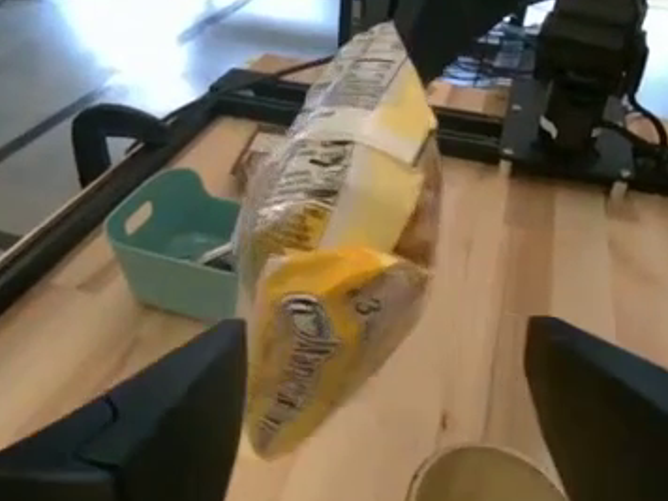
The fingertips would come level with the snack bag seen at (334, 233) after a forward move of 2.7 centimetres.
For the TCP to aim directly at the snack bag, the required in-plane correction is 1.2 centimetres left and 1.2 centimetres up.
